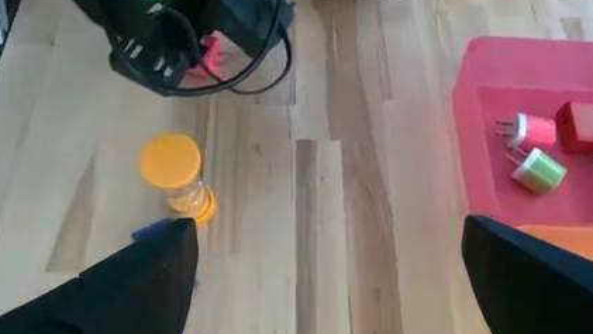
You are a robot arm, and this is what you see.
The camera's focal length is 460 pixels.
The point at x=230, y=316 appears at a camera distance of 0.377 m.
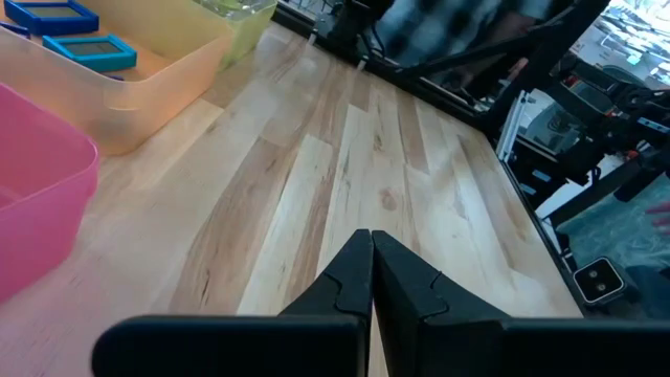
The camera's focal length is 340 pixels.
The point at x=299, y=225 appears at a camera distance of 0.260 m.
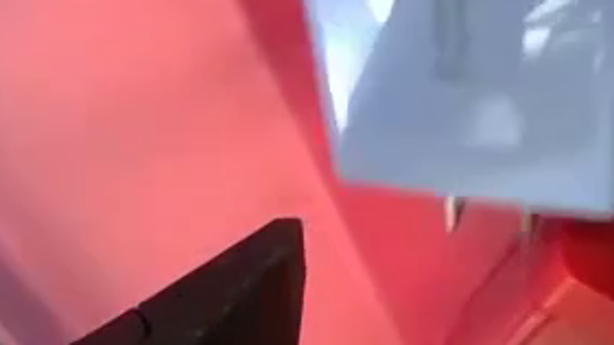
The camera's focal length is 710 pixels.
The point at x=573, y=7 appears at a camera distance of 0.077 m.
